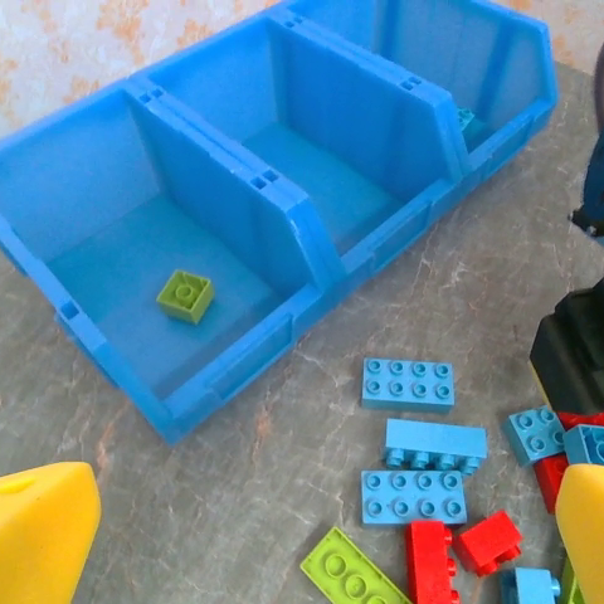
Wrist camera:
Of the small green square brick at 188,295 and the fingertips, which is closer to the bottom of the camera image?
the fingertips
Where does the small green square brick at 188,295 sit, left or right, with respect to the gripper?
left
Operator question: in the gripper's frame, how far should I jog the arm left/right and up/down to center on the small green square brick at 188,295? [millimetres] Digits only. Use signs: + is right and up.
(-111, -95)
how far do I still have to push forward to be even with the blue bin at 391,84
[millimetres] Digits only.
358
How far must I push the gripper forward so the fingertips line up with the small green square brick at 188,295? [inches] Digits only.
11.4
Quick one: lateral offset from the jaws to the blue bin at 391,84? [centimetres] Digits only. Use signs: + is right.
5.0
